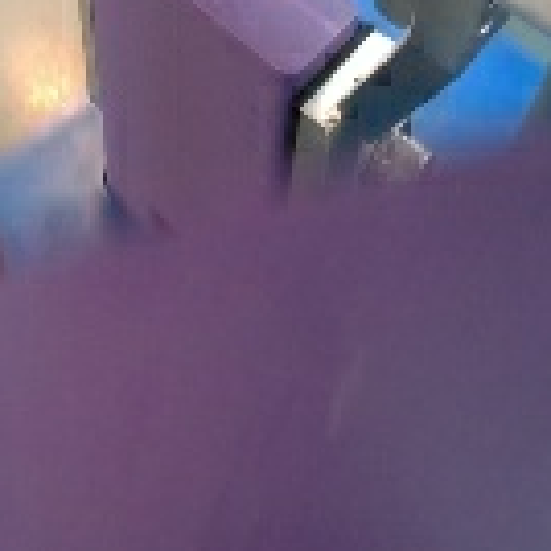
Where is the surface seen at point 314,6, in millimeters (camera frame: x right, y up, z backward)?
(7, 36, -116)

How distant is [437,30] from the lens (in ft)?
0.34

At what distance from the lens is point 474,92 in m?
0.20

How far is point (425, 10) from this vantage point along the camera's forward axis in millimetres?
103

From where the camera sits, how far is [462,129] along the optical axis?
0.630 feet

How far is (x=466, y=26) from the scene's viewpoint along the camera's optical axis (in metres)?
0.10

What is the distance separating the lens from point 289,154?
119 mm

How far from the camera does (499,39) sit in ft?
0.70

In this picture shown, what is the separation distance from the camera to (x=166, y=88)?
0.432 feet

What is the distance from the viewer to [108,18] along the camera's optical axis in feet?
0.44
